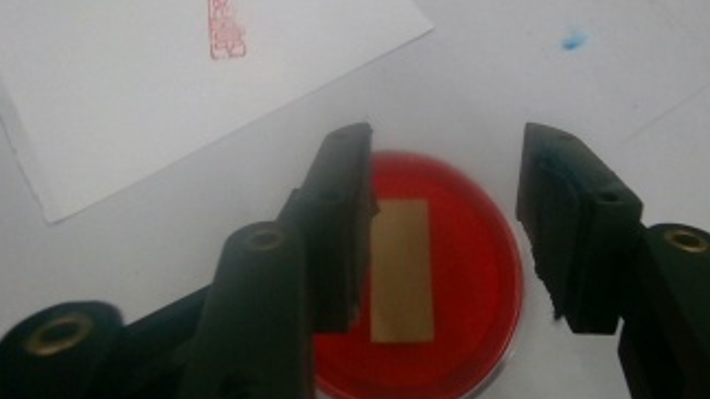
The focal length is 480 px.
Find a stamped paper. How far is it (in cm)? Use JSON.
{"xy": [163, 40], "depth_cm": 18.0}
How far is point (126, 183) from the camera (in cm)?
15.7
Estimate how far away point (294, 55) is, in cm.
18.3
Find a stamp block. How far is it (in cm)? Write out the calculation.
Position in the image: (402, 270)
Edges: (402, 200), (402, 343)
Span in pixels = 343 − 200 = 143 px
Actual span ≈ 3.5 cm
Depth = focal length × actual span / span in pixels = 480 × 3.5 / 143 = 11.7 cm
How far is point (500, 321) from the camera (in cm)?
13.7
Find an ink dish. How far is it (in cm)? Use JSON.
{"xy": [472, 308], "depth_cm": 13.9}
